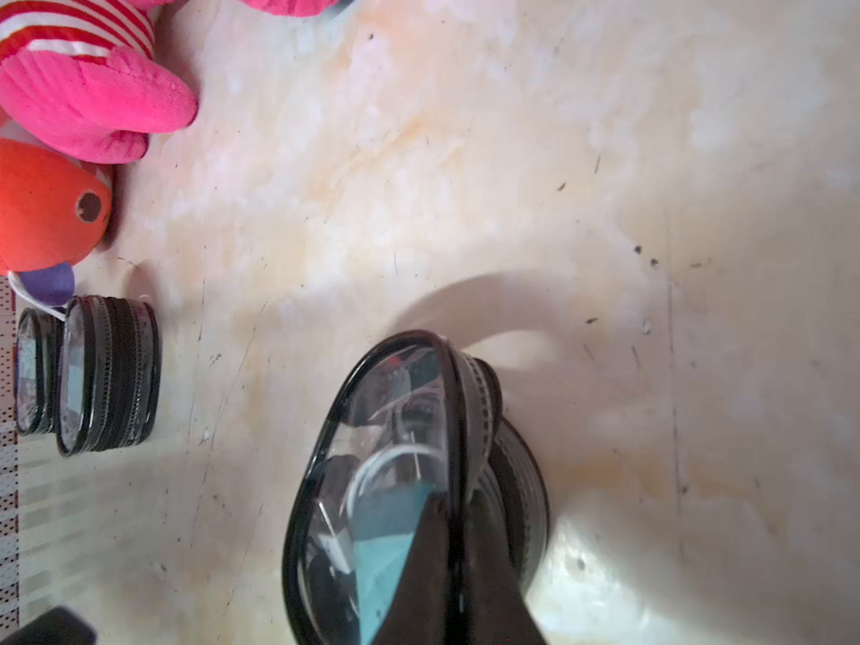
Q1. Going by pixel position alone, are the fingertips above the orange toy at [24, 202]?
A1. no

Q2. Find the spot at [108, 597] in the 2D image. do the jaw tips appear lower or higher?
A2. higher

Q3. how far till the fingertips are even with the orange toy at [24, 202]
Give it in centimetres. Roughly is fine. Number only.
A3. 18

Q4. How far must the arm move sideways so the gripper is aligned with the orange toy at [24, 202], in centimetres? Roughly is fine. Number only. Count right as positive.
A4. -28

